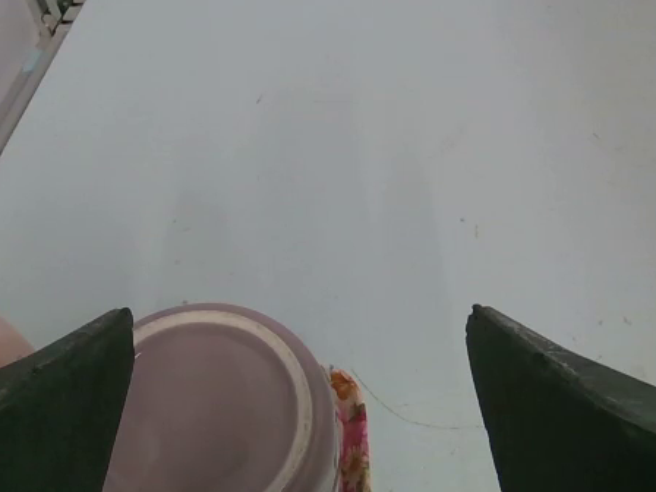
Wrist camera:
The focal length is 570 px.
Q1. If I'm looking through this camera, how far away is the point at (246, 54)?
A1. 0.423 meters

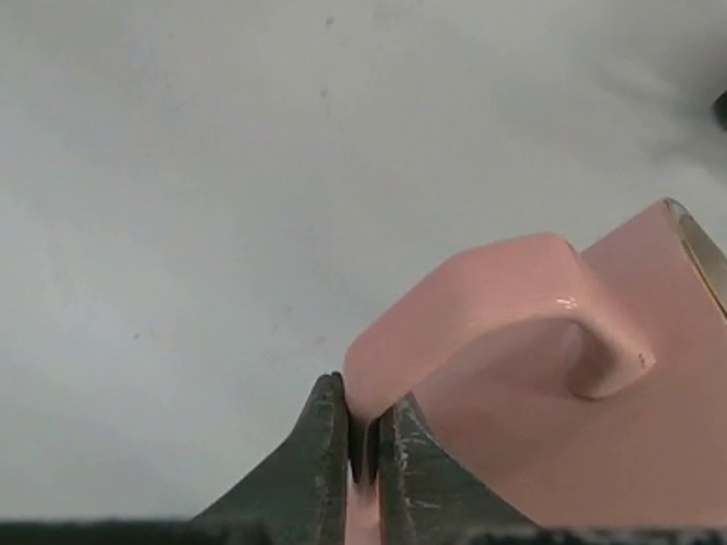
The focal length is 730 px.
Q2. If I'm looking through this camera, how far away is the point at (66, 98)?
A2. 0.483 meters

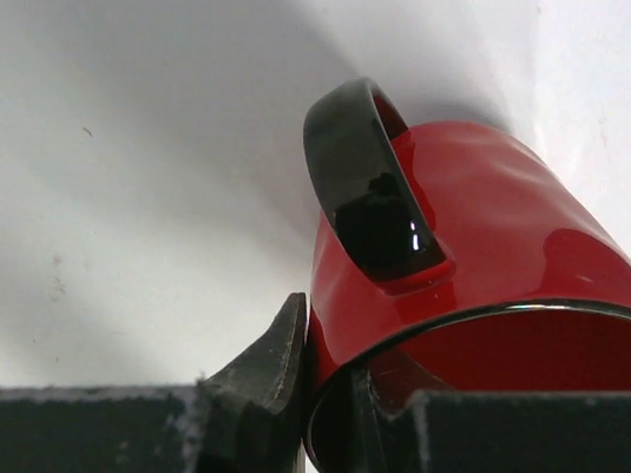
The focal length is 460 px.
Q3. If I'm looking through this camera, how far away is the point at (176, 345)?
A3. 0.196 meters

